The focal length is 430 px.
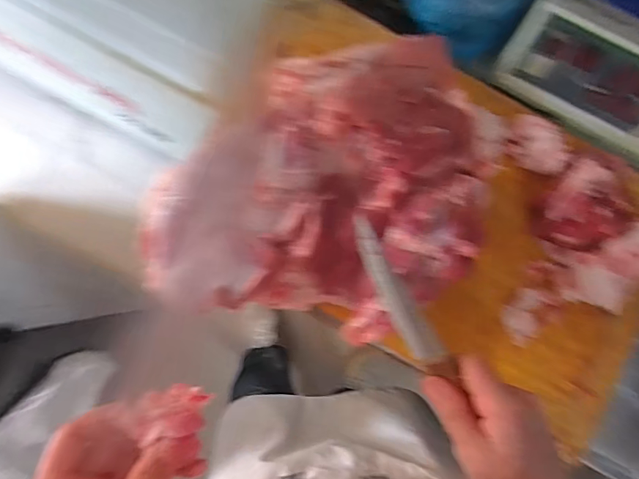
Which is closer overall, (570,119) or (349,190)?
(349,190)

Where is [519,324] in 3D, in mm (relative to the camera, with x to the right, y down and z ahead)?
(243, 103, 520)

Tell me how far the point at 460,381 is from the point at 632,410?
38.5 centimetres

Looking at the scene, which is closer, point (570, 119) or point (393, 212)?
point (393, 212)

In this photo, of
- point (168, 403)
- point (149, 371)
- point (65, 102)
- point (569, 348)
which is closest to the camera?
point (168, 403)

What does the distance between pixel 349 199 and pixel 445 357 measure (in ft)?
0.630

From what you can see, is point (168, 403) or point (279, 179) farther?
point (279, 179)

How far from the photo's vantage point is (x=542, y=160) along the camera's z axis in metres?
0.519

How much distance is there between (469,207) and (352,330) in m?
0.187

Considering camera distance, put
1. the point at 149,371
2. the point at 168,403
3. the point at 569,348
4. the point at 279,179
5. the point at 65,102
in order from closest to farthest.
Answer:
the point at 168,403 < the point at 279,179 < the point at 569,348 < the point at 149,371 < the point at 65,102

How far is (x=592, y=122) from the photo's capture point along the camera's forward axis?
0.571 m

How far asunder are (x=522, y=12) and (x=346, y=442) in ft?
2.055

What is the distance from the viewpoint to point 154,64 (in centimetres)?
76.2

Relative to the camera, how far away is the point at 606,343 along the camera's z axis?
0.520 m

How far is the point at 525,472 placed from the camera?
1.033 feet

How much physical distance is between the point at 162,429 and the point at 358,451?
37.4 cm

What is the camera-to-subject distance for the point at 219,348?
1.394 metres

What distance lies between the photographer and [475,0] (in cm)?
52.4

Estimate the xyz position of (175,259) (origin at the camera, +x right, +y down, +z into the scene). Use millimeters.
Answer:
(-156, 22, 462)

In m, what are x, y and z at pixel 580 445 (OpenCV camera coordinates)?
(0.325, 0.257, 0.533)

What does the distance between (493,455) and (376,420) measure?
0.428 metres

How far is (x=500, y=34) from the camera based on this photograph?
54.6 cm

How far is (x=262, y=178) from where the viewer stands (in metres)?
0.449
